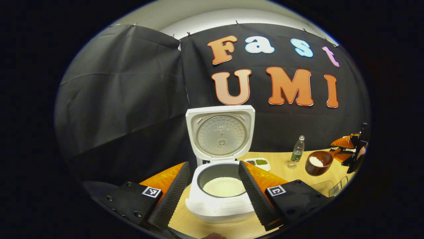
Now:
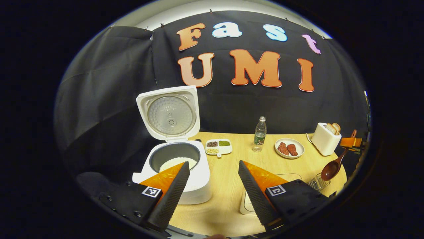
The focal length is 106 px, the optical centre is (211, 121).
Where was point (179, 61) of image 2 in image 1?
[213, 76]
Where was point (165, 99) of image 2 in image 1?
[220, 118]
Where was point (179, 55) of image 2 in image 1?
[212, 69]
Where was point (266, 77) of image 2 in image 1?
[300, 96]
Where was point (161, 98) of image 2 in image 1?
[216, 116]
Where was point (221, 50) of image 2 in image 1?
[257, 67]
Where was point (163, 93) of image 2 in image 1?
[219, 111]
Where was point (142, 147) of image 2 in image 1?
[169, 161]
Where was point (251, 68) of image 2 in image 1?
[287, 86]
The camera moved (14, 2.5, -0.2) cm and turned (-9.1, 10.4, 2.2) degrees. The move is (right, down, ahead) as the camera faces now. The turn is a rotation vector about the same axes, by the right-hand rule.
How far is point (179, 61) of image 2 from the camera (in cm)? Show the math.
Same point in image 1: (213, 76)
Lens distortion: too large to triangulate
Depth by eye ≈ 79.5 cm
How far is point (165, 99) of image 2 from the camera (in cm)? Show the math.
Same point in image 1: (220, 118)
Lens distortion: too large to triangulate
Depth by eye ≈ 36.8 cm
